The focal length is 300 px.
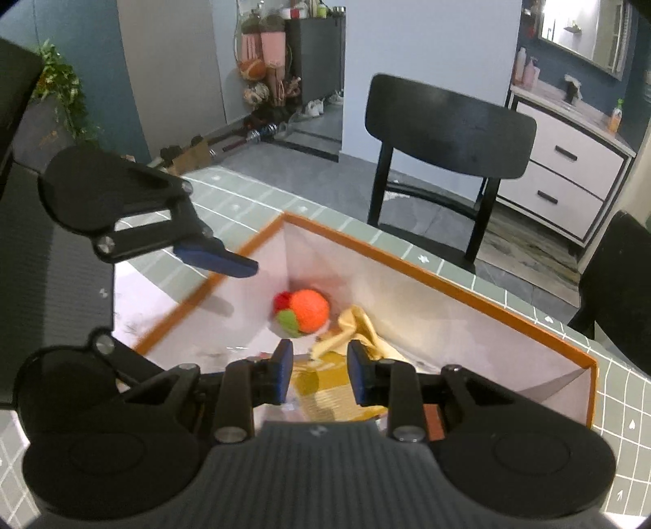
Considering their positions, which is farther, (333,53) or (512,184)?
(333,53)

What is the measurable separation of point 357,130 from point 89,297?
192.8 centimetres

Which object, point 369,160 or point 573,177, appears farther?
point 369,160

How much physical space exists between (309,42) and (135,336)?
2.925 metres

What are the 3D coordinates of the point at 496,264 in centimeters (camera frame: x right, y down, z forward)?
(90.5, -4.6, 139.3)

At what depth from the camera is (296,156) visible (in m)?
2.058

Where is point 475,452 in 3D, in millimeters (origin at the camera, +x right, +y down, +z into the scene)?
(30, 35, 47)

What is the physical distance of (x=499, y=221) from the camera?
1603 millimetres

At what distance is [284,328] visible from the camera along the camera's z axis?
0.965 feet

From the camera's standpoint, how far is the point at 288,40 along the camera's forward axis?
2.169m

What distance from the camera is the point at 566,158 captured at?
1.140m

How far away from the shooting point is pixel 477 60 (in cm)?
106.3

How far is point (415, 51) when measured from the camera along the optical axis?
120.7 cm

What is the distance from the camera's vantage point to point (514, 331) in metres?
0.188

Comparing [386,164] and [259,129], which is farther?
[259,129]

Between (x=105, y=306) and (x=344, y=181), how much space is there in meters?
1.830

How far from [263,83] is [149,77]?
106.0 centimetres

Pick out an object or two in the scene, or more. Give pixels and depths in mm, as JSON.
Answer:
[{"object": "yellow cloth", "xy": [358, 330], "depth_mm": 278}, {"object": "orange box", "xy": [488, 303], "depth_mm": 192}]
